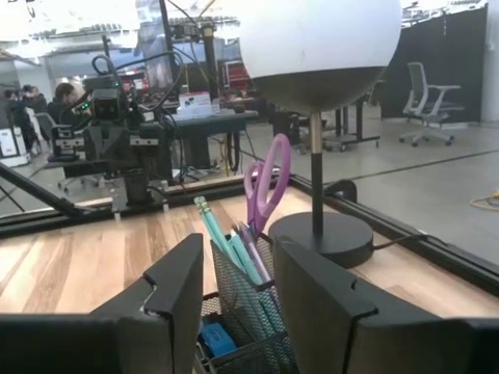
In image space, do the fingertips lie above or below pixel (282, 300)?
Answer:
above
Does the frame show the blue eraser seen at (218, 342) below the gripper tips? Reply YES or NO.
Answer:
YES
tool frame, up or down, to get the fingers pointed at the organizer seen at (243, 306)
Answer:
down
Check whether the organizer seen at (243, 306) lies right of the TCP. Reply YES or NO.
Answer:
YES
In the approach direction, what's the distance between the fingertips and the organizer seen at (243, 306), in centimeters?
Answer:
15.0
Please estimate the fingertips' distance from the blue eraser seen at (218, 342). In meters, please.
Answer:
0.245
